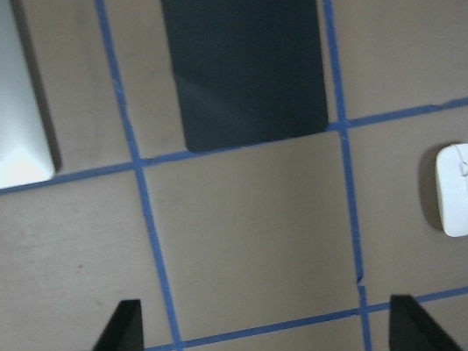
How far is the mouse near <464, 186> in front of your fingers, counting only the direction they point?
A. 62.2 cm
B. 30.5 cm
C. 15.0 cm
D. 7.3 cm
B
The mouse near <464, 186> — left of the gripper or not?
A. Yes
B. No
B
